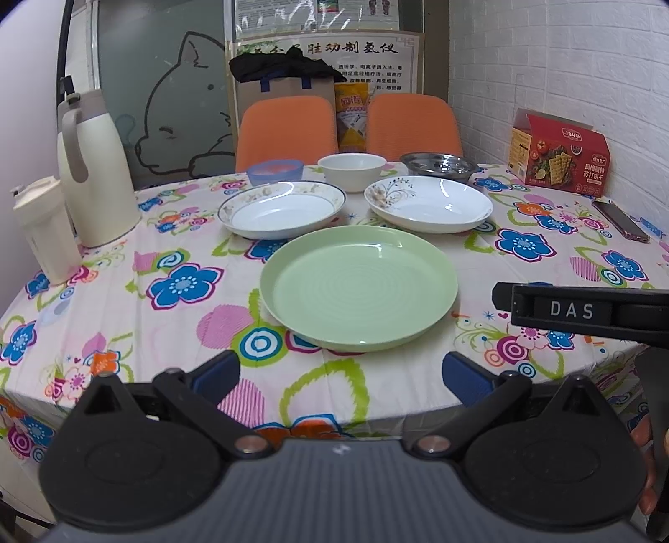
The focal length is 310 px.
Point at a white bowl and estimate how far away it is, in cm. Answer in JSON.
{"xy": [351, 172], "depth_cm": 45.1}
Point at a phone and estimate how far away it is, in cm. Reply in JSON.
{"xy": [605, 206], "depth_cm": 46.3}
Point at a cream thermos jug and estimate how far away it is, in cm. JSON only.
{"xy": [96, 181], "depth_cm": 34.1}
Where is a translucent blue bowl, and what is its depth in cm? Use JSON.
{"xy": [284, 174], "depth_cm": 46.4}
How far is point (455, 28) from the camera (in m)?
1.04
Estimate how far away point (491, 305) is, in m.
0.26
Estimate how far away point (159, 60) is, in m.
1.09
